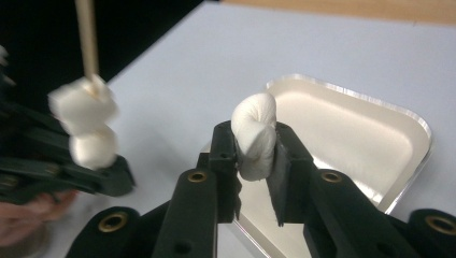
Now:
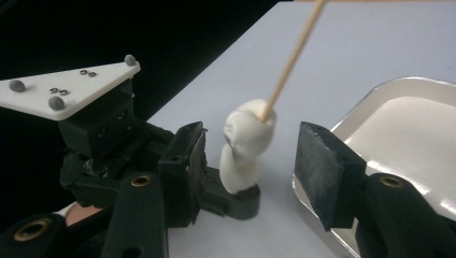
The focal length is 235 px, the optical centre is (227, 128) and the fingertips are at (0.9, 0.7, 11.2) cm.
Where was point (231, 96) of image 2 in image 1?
[158, 89]
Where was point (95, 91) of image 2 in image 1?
out of view
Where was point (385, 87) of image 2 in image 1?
[275, 82]
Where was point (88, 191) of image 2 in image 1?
out of view
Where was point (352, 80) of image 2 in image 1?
[256, 76]
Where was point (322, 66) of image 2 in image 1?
[235, 64]
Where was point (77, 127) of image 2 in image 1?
out of view
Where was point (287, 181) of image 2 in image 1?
[191, 163]
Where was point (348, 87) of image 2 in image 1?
[253, 83]
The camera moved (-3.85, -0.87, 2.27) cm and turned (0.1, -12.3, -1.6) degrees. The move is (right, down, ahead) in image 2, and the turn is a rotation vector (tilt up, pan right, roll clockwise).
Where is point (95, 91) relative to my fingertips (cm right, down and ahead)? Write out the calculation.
In image 1: out of view, so can't triangulate
Depth ≈ 15.3 cm
Right of the camera = (x - centre x) * depth / focal length = (95 - 227) * 15.3 / 235 = -8.6 cm
Down from the camera = (y - centre y) * depth / focal length = (91 - 128) * 15.3 / 235 = -2.4 cm
From the fingertips = (right, down, depth) - fingertips = (-8.6, -2.4, 15.3) - (0.9, 0.7, 11.2) = (-9.5, -3.1, 4.1) cm
Between the fingers? no
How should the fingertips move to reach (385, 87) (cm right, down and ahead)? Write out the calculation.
In image 1: (275, 82)
Lens distortion: small
Without the rotation = (275, 82) rotated by (-0.1, 12.3, 1.6) degrees = (332, 81)
Shift in x = 332 - 385 = -53 px
Pixels from centre = 332 - 227 = 105 px
Depth = (focal length * move right - pixels from centre * move ahead) / shift = (235 * (-3.85) - 105 * 2.27) / (-53) = (-904.75 - 238.35) / (-53) = -1143.1 / (-53) = 21.6 cm
Right of the camera ≈ 14.7 cm
Down from the camera ≈ -3.8 cm
From the fingertips = (right, down, depth) - fingertips = (14.7, -3.8, 21.6) - (0.9, 0.7, 11.2) = (13.8, -4.5, 10.4) cm
Between the fingers? no
